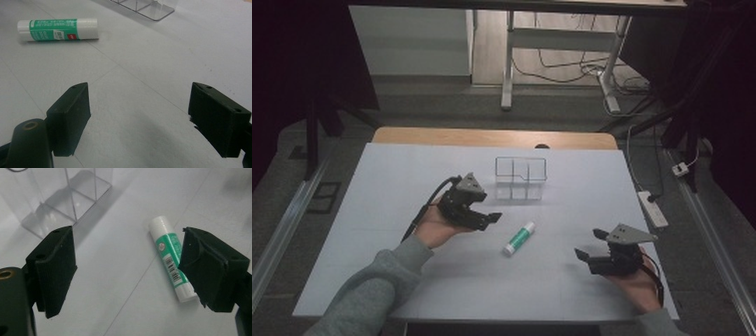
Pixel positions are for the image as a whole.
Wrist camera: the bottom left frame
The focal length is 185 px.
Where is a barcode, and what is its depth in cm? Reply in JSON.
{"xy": [171, 267], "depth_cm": 19.0}
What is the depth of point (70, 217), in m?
0.22
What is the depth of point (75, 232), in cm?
22.8
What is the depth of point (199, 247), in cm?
9.2
